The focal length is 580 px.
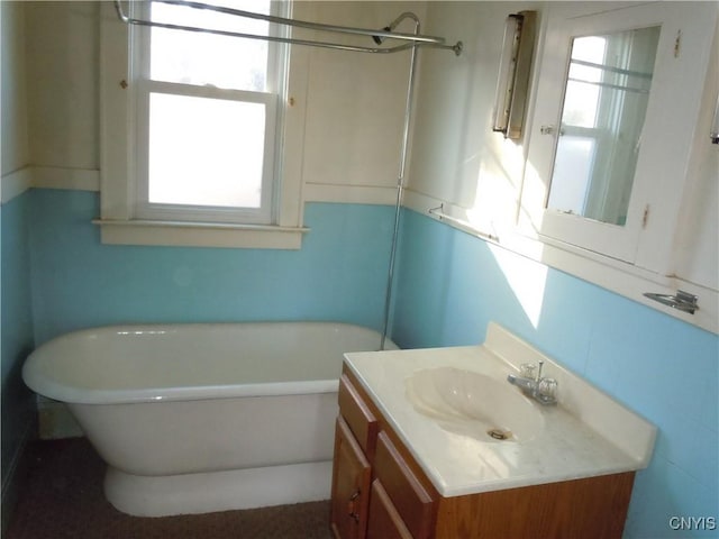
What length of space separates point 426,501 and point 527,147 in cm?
115

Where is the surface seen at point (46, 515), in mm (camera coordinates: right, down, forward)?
(-1141, 899, 2115)

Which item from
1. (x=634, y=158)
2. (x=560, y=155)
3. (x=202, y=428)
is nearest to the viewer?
(x=634, y=158)

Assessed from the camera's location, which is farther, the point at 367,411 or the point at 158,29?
the point at 158,29

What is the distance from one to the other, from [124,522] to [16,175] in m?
1.33

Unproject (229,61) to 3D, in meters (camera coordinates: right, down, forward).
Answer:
(-0.57, -0.92, 2.56)

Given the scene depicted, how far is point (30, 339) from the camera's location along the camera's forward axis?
2467mm

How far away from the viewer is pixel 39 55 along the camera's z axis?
7.54 feet

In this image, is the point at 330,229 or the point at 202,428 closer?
the point at 202,428

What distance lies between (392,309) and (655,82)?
1.81 meters

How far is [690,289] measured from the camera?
128 cm

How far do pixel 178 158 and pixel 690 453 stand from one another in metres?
2.21

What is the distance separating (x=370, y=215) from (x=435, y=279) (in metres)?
0.55

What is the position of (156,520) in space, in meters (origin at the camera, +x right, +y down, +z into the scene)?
(-0.75, 0.93, 2.15)

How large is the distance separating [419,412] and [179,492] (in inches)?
45.1

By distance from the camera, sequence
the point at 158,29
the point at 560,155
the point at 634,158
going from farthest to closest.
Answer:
the point at 158,29 > the point at 560,155 > the point at 634,158

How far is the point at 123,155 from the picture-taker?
8.00ft

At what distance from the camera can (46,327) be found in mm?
2533

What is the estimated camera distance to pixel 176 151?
2574mm

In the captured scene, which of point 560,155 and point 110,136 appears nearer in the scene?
point 560,155

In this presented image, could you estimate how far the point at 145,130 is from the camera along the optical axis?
249 cm

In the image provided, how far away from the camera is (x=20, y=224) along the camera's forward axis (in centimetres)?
228

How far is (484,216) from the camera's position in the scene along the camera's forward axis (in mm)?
2121
